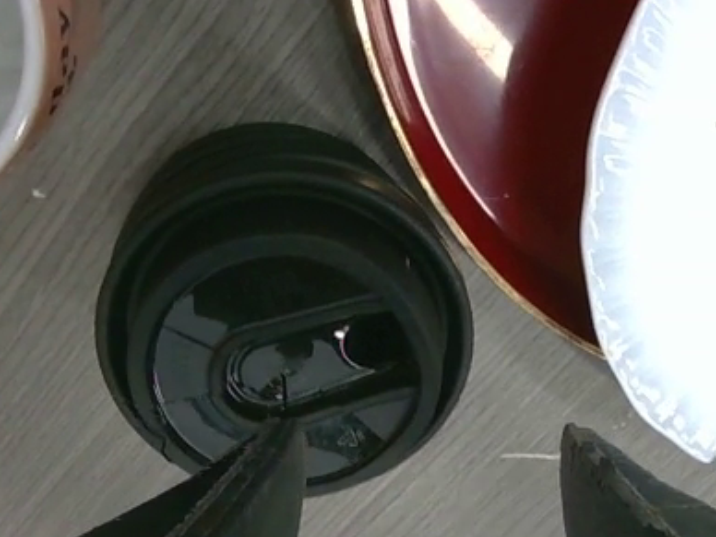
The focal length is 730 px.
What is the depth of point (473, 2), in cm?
19.7
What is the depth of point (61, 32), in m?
0.117
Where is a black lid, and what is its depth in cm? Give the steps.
Location: (283, 283)
Endpoints: (107, 273), (471, 338)
Span in the image = √((471 − 107)² + (338 − 273)²) = 370 px
True span ≈ 8.3 cm
Depth = focal length × true span ÷ span in the image = 730 × 8.3 ÷ 370 = 16.4 cm
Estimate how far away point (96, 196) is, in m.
0.205
